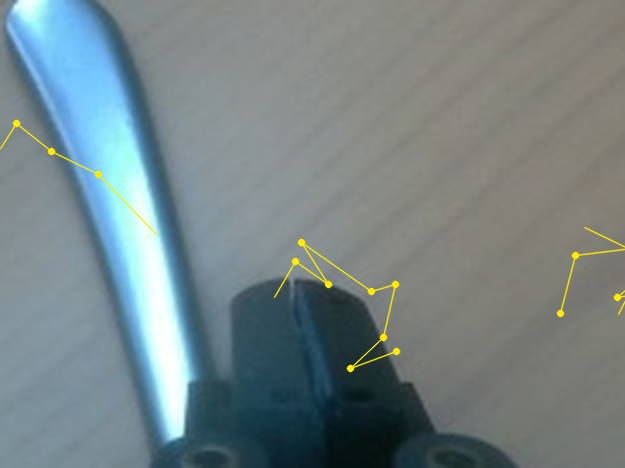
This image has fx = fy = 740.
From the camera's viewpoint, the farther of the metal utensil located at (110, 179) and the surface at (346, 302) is the metal utensil located at (110, 179).
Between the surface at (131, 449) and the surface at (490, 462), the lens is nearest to the surface at (490, 462).
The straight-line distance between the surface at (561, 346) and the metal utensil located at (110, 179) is 7.7 centimeters.
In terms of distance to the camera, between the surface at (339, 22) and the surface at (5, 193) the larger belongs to the surface at (339, 22).
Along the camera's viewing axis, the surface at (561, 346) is 12.4 centimeters out.
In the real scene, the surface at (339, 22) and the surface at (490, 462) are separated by 9.1 centimeters, point to point.
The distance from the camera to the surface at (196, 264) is 11.7 centimeters.
